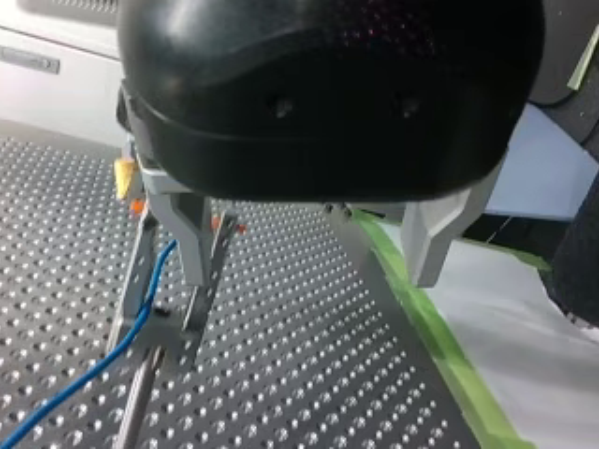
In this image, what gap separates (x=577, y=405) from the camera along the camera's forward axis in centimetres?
50.9

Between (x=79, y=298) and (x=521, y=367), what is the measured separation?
1.308ft

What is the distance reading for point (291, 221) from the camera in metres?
0.689

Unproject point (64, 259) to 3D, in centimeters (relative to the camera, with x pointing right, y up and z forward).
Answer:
(-18.8, -2.8, 44.5)

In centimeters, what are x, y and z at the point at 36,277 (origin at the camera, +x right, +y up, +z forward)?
(-19.5, -3.9, 41.2)

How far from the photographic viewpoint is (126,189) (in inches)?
15.25

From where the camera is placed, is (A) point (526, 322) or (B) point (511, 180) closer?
(A) point (526, 322)

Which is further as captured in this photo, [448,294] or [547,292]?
[547,292]

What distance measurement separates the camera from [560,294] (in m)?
0.804

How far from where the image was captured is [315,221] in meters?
0.717

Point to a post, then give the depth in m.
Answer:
[137,405], 0.210 m

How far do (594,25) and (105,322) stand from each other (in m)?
1.126

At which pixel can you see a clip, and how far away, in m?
(158, 332), 0.194 m

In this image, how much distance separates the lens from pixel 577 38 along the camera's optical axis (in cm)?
116.9

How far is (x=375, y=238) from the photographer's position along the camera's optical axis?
732 millimetres

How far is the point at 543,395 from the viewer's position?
1.658ft

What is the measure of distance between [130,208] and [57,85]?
0.653 metres

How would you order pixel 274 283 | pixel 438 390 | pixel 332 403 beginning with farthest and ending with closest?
pixel 274 283, pixel 438 390, pixel 332 403

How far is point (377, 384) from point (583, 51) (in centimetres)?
100.4

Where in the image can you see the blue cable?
[87,376]
